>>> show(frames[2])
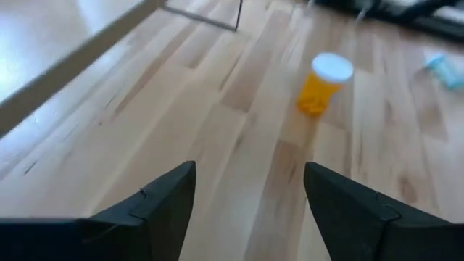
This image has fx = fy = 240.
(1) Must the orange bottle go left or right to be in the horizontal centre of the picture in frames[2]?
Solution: left
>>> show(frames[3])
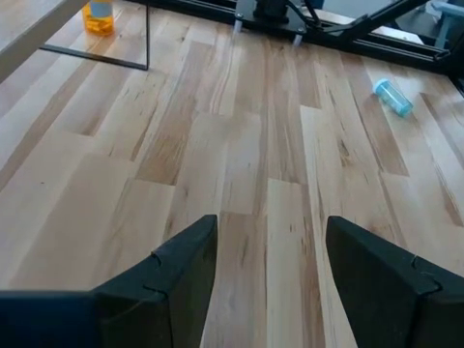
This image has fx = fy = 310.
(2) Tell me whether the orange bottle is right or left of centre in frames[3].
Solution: left
